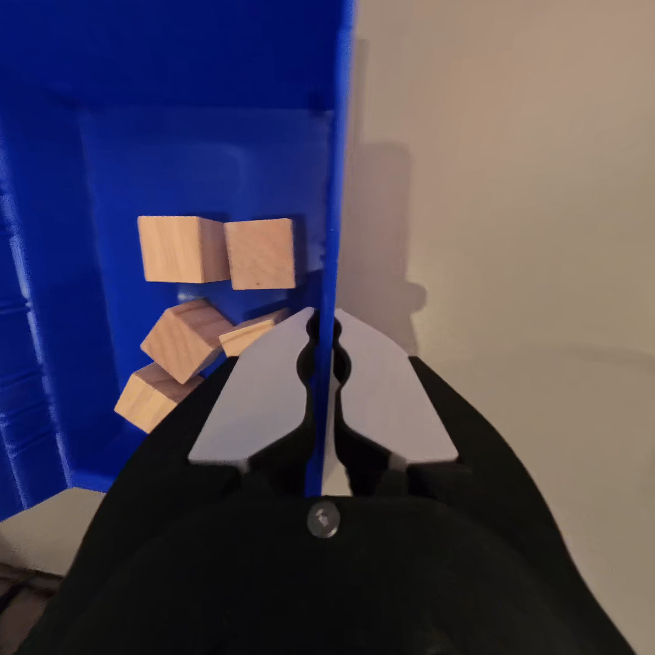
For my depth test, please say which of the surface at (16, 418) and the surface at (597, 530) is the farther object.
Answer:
The surface at (597, 530)
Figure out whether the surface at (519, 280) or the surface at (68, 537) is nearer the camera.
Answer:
The surface at (519, 280)
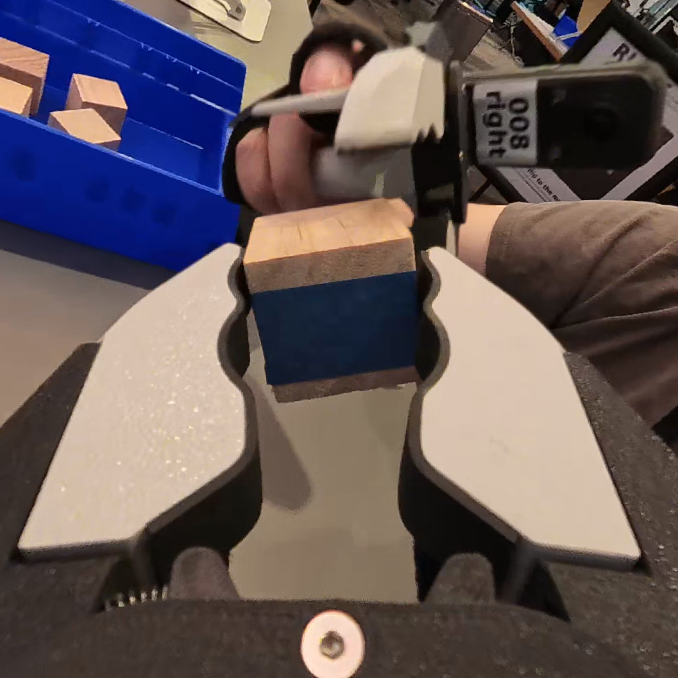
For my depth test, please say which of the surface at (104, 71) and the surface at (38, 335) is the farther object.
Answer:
The surface at (104, 71)
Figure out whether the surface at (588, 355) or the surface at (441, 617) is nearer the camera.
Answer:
The surface at (441, 617)
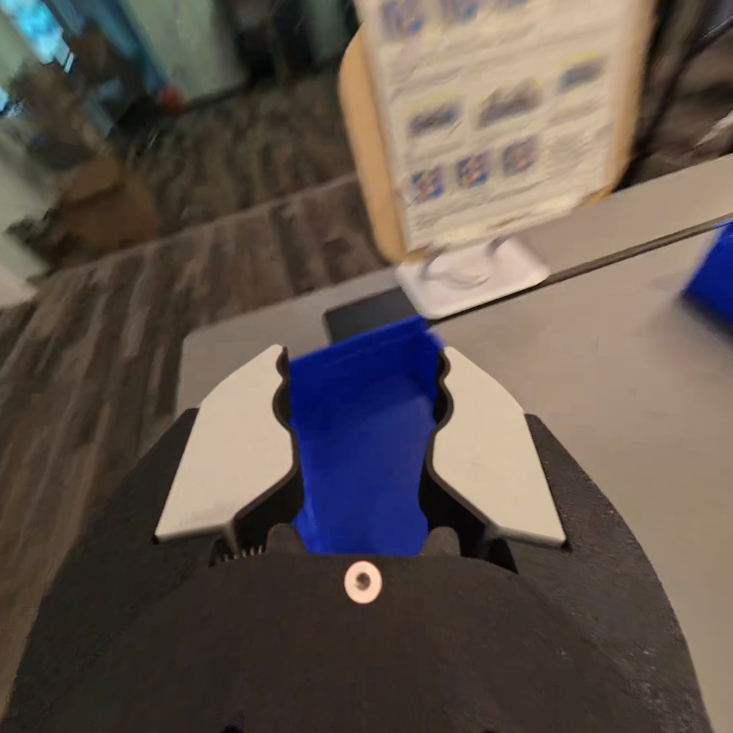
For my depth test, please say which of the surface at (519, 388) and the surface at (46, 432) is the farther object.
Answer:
The surface at (46, 432)
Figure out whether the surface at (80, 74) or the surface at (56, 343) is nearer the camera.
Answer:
The surface at (56, 343)
